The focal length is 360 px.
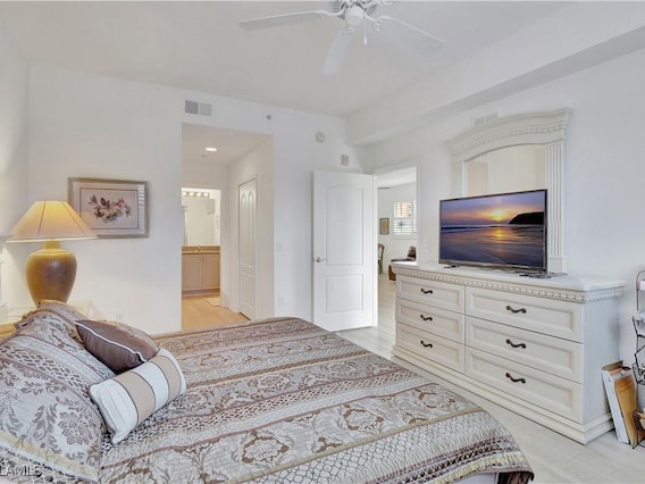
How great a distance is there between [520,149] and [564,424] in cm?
213

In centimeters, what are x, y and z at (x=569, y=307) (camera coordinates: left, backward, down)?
(-153, -222, 40)

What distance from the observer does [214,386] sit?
4.80ft

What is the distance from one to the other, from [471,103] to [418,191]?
106cm

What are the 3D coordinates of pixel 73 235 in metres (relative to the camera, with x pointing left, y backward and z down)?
(1.80, -2.64, -0.05)

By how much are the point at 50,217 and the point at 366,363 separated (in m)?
2.44

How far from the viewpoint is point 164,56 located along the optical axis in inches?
122

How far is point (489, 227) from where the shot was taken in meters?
2.97

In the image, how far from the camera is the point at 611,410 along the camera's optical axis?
87.4 inches

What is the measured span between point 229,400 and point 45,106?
11.3 feet

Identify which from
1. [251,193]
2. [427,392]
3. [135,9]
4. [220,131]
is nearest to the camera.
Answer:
[427,392]

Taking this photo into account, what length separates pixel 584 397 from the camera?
2.17 metres

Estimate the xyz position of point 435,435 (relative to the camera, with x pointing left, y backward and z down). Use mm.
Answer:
(-357, -1138, 611)

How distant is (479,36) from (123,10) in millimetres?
2563

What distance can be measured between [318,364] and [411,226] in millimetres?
8561

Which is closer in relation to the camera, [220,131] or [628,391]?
[628,391]

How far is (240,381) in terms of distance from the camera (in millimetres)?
1521

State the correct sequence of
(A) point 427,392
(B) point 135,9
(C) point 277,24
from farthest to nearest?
1. (B) point 135,9
2. (C) point 277,24
3. (A) point 427,392

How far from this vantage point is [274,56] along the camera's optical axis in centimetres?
310

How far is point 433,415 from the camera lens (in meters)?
1.24

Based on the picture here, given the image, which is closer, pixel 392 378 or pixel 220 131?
pixel 392 378

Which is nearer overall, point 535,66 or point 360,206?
point 535,66

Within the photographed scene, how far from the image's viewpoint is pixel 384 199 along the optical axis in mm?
10173
